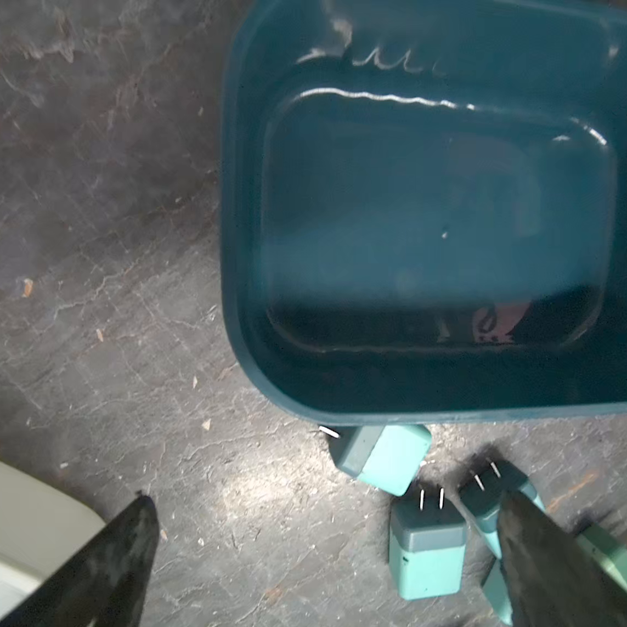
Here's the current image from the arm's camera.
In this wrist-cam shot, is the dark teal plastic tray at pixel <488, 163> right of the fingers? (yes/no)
Yes
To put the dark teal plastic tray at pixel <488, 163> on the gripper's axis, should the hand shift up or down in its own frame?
Up
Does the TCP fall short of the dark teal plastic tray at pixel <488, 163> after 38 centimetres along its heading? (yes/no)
No
